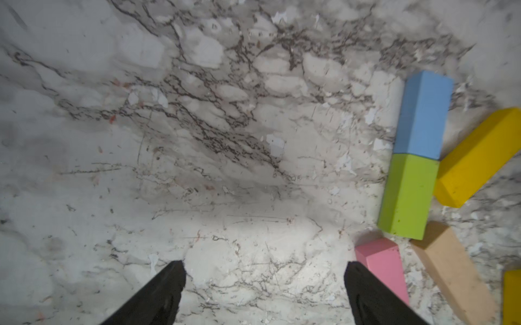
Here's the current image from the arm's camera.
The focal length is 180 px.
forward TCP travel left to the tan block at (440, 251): 41 millimetres
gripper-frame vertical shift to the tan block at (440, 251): down 38 millimetres
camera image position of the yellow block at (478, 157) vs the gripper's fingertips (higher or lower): higher
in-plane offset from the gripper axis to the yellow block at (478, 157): right 173 millimetres, up 28 millimetres
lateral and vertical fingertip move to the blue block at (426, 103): right 124 millimetres, up 65 millimetres
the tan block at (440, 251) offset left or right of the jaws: right 146 millimetres
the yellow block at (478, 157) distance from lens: 146 millimetres
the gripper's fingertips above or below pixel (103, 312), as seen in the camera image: above
